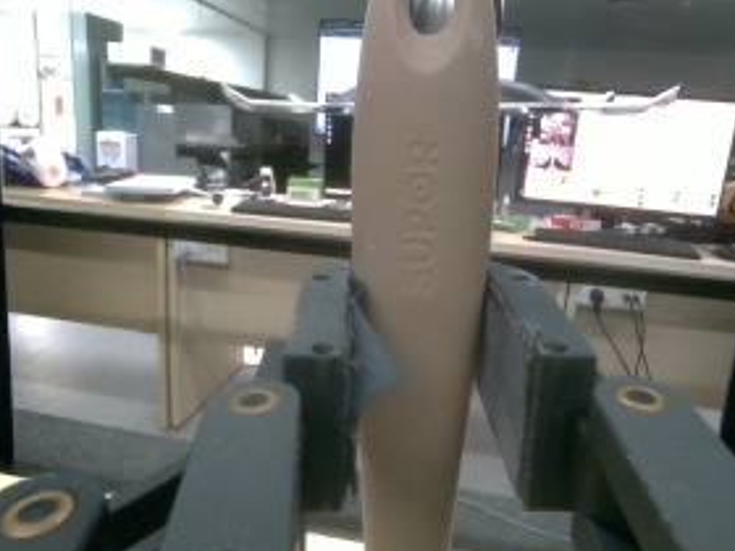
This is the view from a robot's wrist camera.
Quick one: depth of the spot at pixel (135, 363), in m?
Approximately 2.295 m.

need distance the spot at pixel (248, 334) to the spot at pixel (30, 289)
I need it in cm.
Approximately 70.7 cm.

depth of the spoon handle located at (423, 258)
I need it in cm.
Approximately 9.5 cm.

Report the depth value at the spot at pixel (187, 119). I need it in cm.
Approximately 350.6 cm.

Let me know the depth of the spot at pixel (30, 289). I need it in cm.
Approximately 175.5 cm.

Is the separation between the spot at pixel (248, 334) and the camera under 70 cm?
No.

